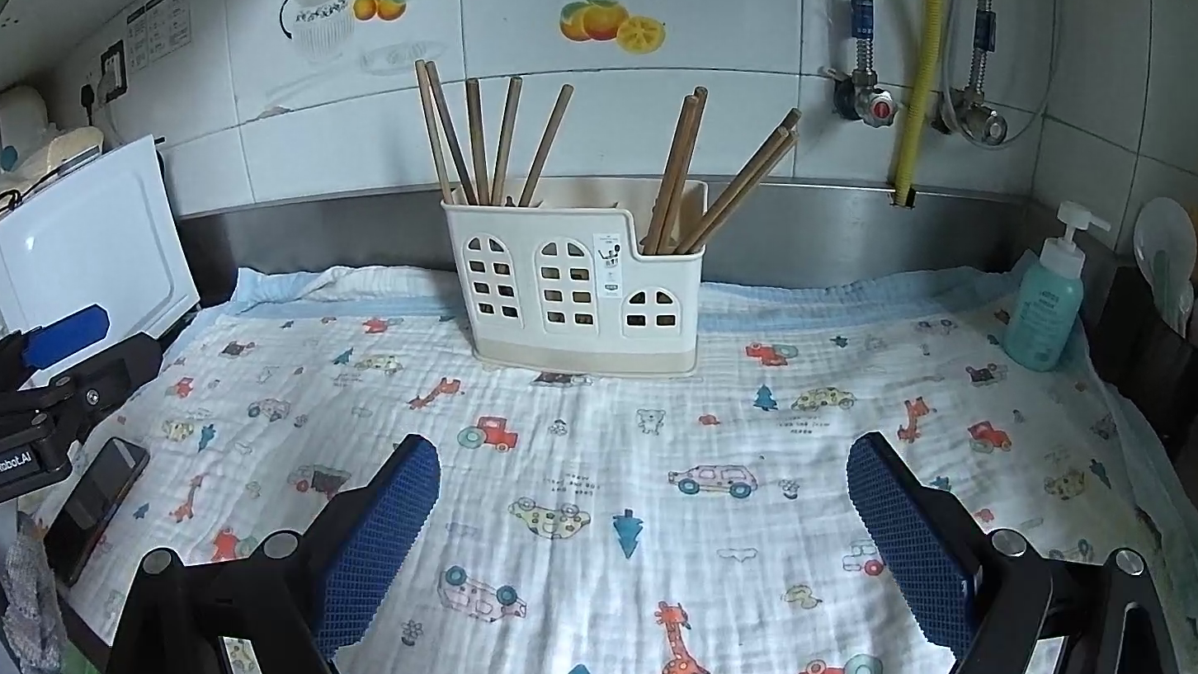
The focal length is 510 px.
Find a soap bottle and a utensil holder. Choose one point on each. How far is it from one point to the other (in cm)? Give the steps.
Soap bottle: at (1051, 291), depth: about 35.2 cm
Utensil holder: at (560, 291), depth: about 37.5 cm
Gap across the image: about 43.5 cm
Depth gap = 37.5 - 35.2 = 2.3 cm
Distance = sqrt(gap across the image^2 + depth gap^2) = sqrt(43.5^2 + 2.3^2) = 43.6 cm
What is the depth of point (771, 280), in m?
0.530
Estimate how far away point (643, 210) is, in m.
0.397
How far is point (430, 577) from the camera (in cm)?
24.3
